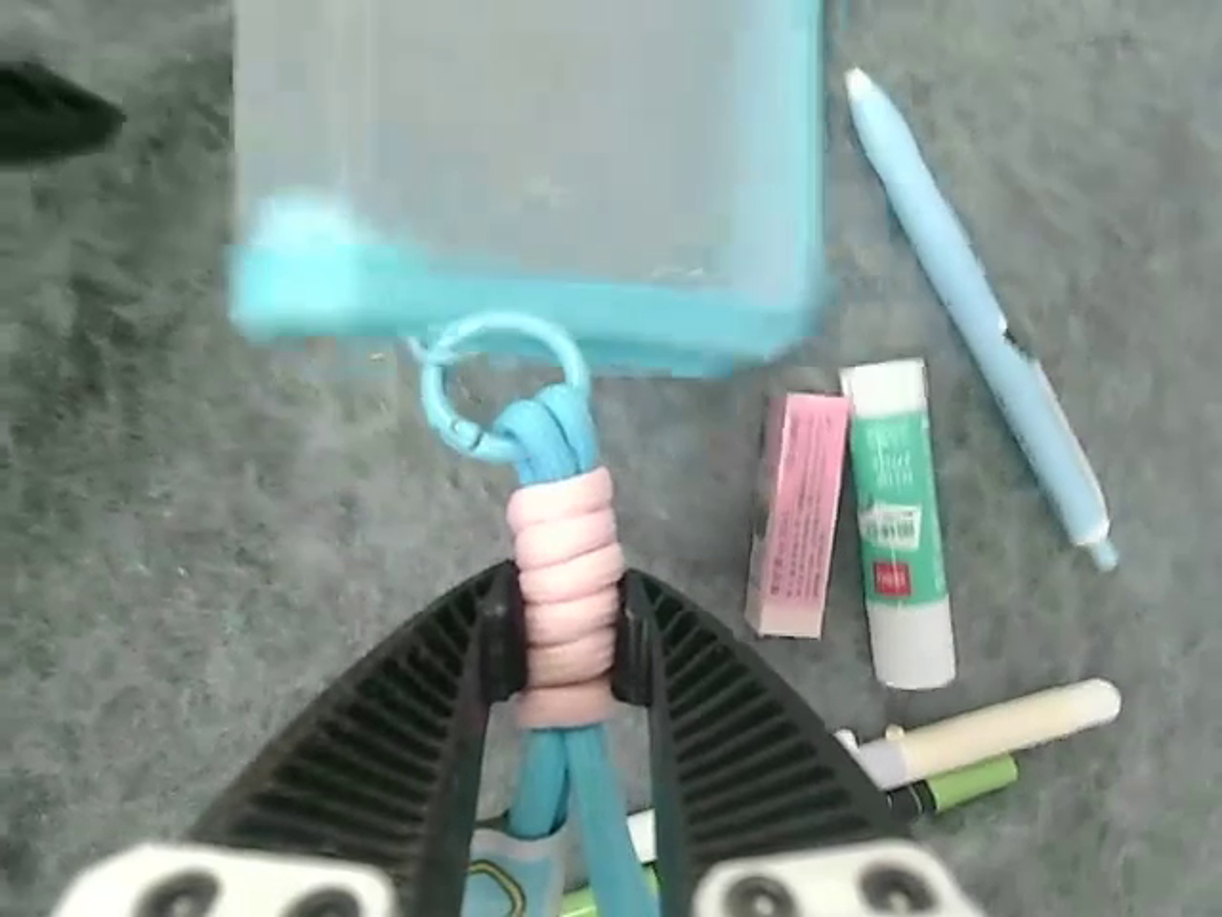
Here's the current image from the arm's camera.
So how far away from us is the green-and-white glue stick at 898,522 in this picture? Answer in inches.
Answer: 8.3
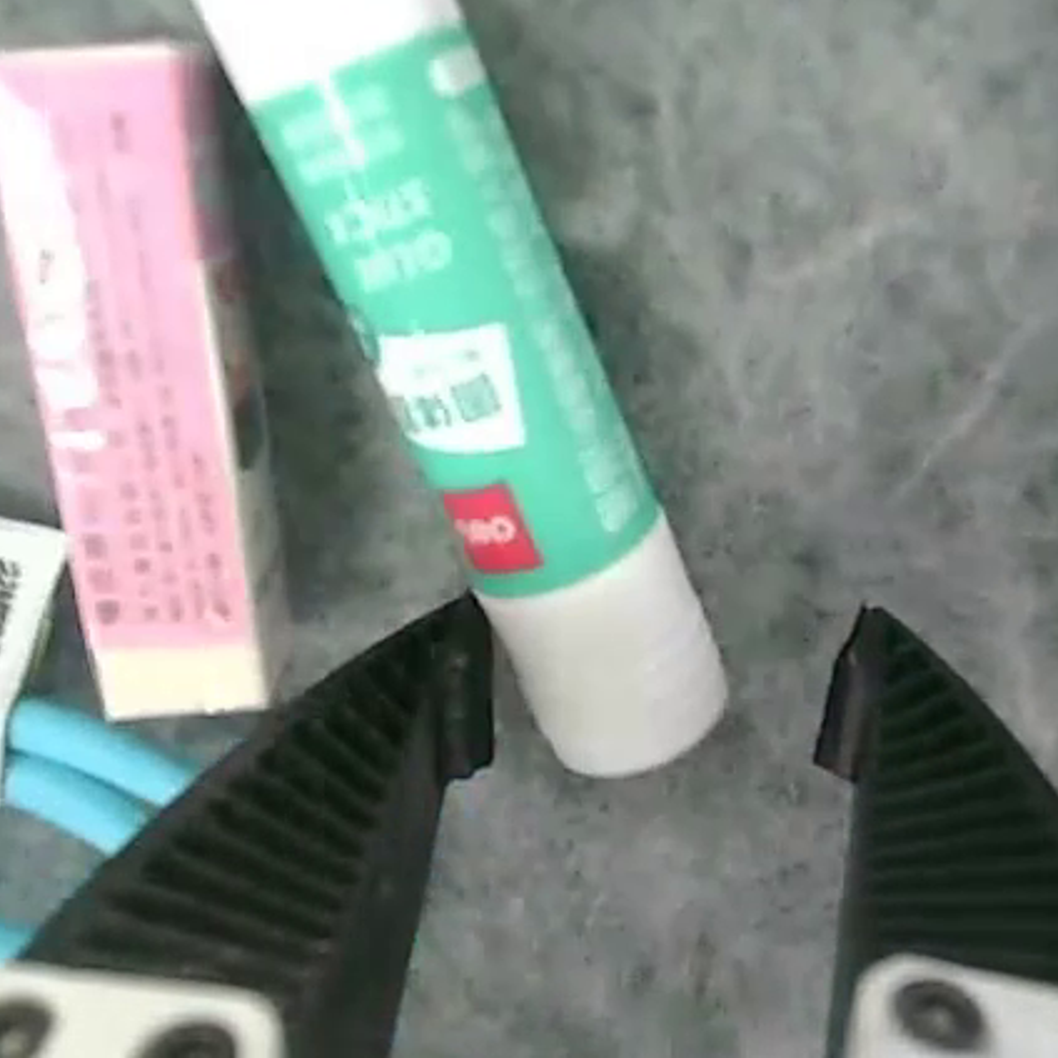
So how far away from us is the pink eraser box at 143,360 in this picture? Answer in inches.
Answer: 3.7
